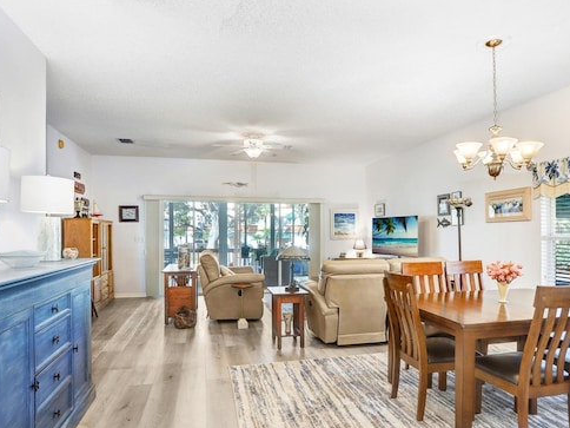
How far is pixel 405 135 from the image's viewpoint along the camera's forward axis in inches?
218

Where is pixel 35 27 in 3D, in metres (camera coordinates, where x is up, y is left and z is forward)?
(1.28, 1.71, 2.67)

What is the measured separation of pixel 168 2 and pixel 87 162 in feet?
17.3

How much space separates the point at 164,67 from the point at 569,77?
3680 mm

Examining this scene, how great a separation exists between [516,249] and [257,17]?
146 inches

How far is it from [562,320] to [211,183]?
21.1 feet

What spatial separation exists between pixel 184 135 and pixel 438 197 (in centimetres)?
392

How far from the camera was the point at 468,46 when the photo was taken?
2862 millimetres

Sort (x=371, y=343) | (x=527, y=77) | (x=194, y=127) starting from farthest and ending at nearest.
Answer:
(x=194, y=127), (x=371, y=343), (x=527, y=77)

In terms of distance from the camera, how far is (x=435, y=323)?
2.43 meters

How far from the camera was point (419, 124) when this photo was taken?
4975 mm

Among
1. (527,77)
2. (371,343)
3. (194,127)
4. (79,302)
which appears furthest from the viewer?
(194,127)

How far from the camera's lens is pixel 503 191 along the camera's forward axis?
14.4ft

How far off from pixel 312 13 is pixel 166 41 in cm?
114

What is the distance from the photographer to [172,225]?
7.57m

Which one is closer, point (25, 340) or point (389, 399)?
point (25, 340)

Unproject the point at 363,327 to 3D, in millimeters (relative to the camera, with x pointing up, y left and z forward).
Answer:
(-1254, -868, 4042)

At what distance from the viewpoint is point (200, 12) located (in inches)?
97.2

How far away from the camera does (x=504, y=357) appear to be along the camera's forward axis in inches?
92.5

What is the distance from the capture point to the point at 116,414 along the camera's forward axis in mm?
2557

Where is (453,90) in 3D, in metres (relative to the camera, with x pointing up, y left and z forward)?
(1.24, -1.71, 3.76)

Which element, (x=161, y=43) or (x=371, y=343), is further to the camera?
(x=371, y=343)

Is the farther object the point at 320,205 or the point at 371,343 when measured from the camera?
the point at 320,205
